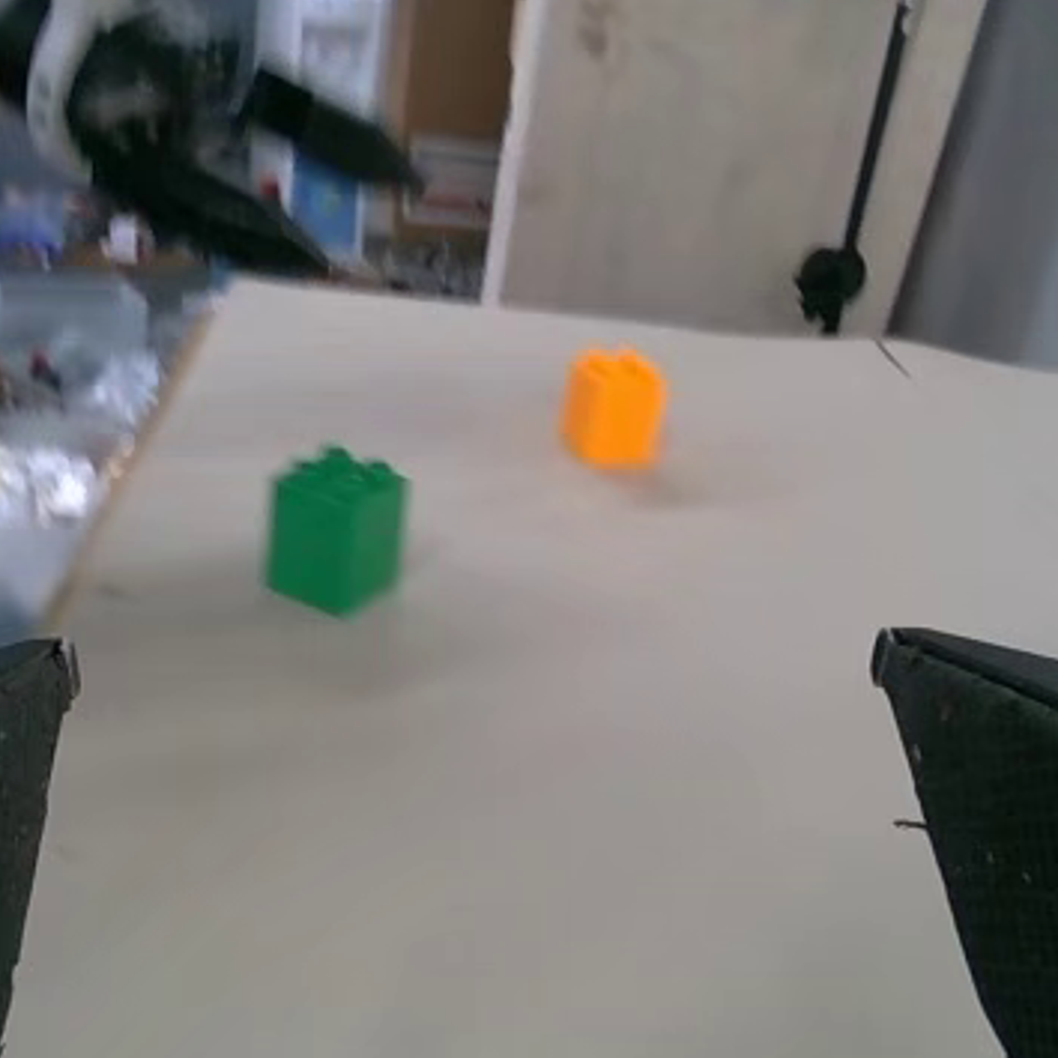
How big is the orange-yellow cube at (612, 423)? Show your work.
Actual span ≈ 5.0 cm
Opposite edges: (606, 468), (623, 349)
Apparent span = √((623 − 606)² + (468 − 349)²) = 120 px
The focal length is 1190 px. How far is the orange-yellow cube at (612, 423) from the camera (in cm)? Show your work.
Distance = focal length × actual span / apparent span = 1190 × 5.0 / 120 = 49.6 cm
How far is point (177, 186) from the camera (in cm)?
38.2
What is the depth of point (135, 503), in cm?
40.9
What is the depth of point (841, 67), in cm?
94.2
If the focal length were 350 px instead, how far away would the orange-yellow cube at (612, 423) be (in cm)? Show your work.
Distance = focal length × actual span / apparent span = 350 × 5.0 / 120 = 14.6 cm
